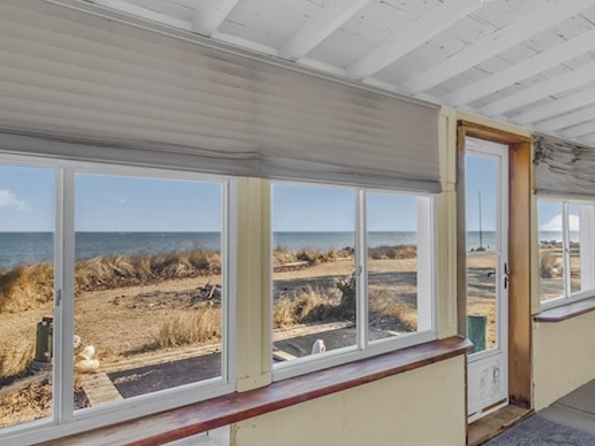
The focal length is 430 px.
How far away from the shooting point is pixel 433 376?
7.87ft

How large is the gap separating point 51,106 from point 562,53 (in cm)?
224

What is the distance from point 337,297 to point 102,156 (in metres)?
1.34

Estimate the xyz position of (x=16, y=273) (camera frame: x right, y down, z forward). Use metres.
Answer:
(-0.93, 0.17, 1.43)

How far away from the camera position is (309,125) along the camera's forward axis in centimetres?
199

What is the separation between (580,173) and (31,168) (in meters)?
4.04

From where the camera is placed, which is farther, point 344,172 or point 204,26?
point 344,172

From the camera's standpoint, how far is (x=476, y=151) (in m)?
3.10

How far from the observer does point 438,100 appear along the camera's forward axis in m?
2.58

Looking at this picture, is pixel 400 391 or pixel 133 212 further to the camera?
pixel 400 391

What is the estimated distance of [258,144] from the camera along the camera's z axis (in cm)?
181

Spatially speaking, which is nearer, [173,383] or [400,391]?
[173,383]

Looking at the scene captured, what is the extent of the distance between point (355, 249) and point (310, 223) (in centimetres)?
29

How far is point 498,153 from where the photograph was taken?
10.7 ft

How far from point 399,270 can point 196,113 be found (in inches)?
59.2

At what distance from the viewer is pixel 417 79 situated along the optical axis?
228cm

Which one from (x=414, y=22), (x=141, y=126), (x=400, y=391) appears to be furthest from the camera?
(x=400, y=391)

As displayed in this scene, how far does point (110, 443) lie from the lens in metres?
1.38

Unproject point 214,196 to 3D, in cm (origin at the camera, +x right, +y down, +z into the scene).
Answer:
(-35, -11, 184)

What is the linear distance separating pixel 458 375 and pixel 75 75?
2469 millimetres

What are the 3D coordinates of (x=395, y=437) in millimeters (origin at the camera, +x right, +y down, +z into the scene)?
(516, 1125, 2215)

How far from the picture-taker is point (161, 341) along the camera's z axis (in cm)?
175

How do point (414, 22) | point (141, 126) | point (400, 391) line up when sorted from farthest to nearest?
point (400, 391) > point (414, 22) > point (141, 126)
